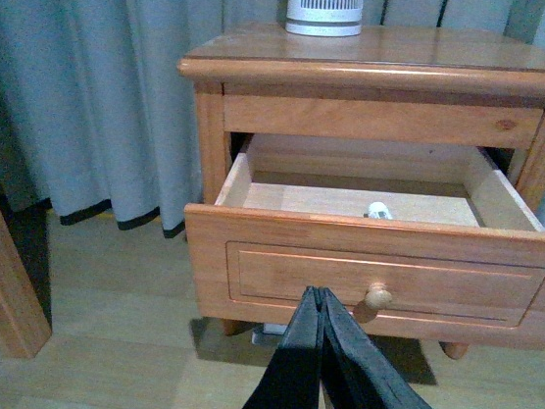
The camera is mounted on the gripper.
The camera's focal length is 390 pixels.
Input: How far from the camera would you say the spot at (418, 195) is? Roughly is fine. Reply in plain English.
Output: It's about 59 centimeters away.
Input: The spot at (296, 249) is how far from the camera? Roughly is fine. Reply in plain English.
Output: Approximately 36 centimeters.
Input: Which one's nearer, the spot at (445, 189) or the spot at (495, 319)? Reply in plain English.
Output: Should be the spot at (495, 319).
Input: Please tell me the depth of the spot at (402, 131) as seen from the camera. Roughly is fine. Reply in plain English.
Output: Its depth is about 47 centimeters.
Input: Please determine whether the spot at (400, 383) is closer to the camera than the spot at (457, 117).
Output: Yes.
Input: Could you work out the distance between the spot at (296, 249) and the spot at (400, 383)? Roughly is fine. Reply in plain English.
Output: I get 30 centimeters.
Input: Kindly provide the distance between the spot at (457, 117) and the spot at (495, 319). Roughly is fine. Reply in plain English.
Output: Somewhere around 23 centimeters.
